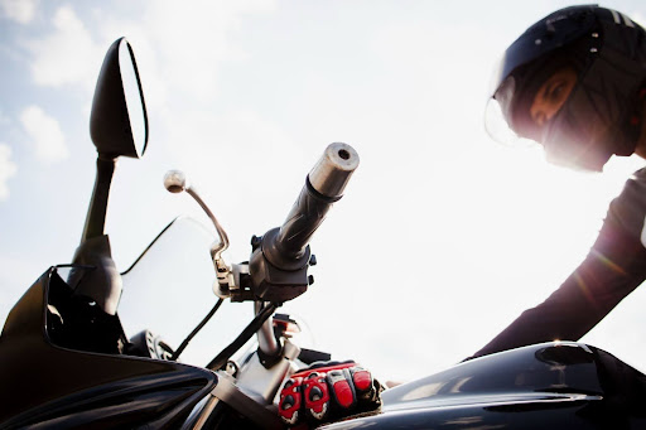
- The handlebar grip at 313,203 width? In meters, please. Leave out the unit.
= 0.029
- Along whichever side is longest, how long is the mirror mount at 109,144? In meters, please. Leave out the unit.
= 0.274
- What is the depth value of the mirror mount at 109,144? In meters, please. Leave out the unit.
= 0.585
